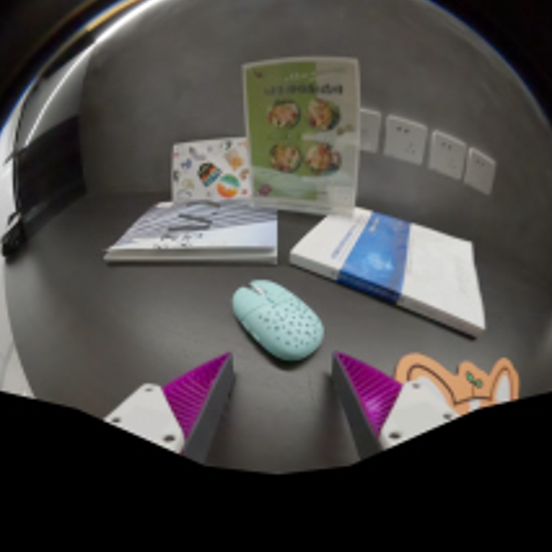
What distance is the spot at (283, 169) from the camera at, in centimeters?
39.2 centimeters

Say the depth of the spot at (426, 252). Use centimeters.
29.4 centimeters

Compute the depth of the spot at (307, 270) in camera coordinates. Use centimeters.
30.2 centimeters

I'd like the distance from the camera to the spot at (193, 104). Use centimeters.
42.7 centimeters

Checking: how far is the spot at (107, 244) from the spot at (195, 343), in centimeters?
35.9 centimeters

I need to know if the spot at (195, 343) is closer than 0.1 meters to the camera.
No

